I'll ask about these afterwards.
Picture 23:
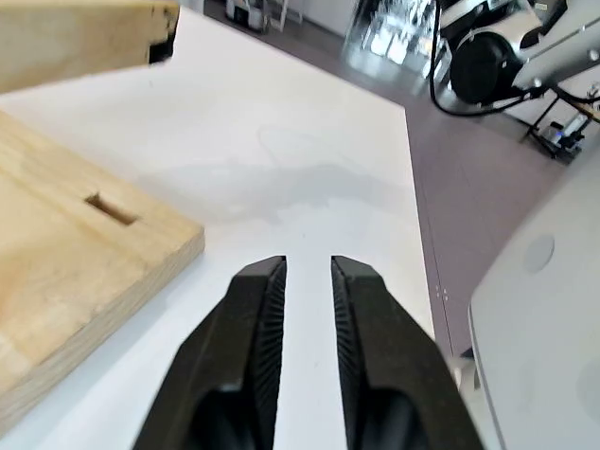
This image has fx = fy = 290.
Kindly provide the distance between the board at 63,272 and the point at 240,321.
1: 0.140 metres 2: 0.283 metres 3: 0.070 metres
1: 0.140 metres
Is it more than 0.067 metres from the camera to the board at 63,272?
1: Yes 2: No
1: Yes
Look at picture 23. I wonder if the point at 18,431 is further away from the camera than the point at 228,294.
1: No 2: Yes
2: Yes
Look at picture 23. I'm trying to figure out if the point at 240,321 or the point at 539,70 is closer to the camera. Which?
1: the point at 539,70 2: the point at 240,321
2: the point at 240,321
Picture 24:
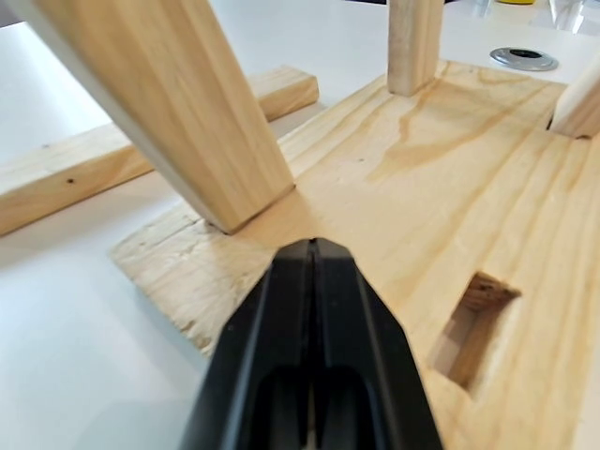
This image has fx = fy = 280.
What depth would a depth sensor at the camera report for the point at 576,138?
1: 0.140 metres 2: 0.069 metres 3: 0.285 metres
1: 0.140 metres
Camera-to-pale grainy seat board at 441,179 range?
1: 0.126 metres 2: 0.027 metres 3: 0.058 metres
1: 0.126 metres
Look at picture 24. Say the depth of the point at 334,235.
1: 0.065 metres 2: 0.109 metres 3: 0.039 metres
2: 0.109 metres
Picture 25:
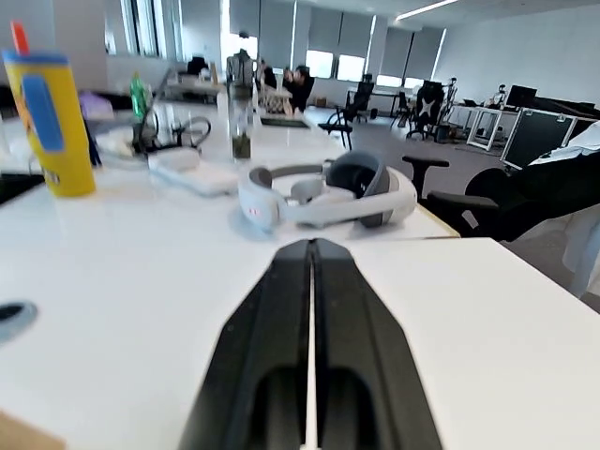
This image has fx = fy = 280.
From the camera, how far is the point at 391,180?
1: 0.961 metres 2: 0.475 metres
2: 0.475 metres
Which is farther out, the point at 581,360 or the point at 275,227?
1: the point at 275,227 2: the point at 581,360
1: the point at 275,227
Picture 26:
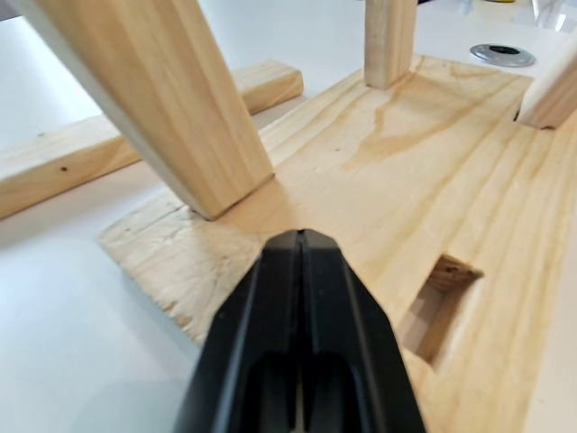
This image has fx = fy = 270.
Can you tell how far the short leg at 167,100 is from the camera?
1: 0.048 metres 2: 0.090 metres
2: 0.090 metres
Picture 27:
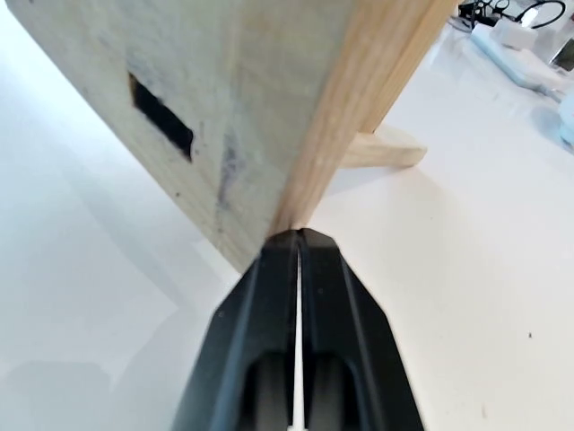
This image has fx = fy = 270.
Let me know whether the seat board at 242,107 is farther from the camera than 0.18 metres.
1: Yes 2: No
2: No
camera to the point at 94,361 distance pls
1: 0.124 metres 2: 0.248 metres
1: 0.124 metres
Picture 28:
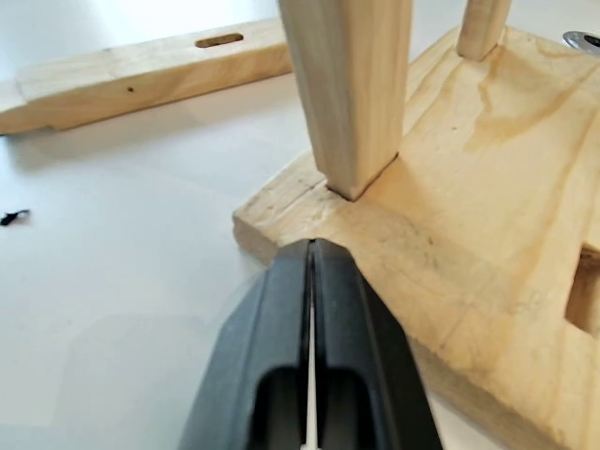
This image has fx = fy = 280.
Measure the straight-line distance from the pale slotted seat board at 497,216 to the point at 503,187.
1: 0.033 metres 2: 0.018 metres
2: 0.018 metres
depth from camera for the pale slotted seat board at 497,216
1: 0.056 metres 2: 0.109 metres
2: 0.109 metres
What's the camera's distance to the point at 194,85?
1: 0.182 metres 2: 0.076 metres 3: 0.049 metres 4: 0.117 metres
1: 0.182 metres
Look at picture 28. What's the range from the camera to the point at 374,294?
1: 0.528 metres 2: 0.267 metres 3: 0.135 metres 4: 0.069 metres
4: 0.069 metres
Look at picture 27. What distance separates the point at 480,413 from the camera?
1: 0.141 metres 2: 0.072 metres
1: 0.141 metres
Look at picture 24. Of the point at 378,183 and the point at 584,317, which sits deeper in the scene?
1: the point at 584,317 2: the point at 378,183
2: the point at 378,183
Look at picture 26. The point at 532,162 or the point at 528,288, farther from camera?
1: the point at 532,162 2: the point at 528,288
1: the point at 532,162
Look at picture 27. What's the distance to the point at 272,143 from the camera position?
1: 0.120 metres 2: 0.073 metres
2: 0.073 metres
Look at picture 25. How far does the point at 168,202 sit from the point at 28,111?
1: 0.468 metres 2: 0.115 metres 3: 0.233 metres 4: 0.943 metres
3: 0.233 metres
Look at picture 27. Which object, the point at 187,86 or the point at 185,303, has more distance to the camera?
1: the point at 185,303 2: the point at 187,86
1: the point at 185,303
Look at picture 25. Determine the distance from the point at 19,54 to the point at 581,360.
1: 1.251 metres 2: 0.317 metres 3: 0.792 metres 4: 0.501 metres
3: 0.792 metres
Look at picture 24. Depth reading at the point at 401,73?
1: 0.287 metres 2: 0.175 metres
2: 0.175 metres
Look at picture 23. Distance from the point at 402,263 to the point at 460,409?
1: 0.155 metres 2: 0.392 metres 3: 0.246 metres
3: 0.246 metres
